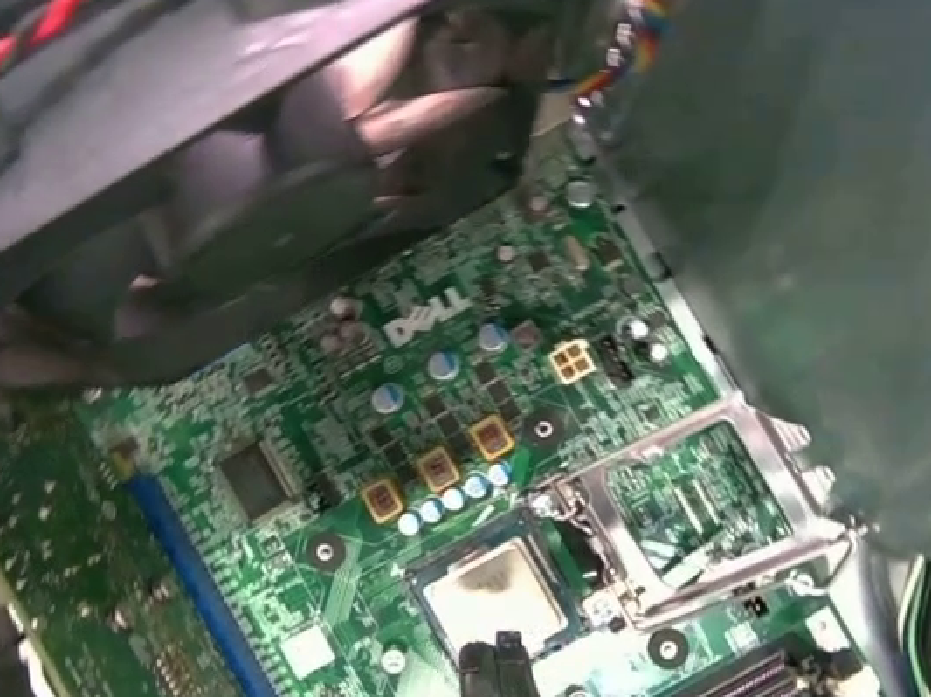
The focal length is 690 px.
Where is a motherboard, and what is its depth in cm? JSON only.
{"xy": [486, 442], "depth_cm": 20.1}
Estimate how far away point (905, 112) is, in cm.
9.4
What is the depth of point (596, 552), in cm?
20.0
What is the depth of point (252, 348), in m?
0.208
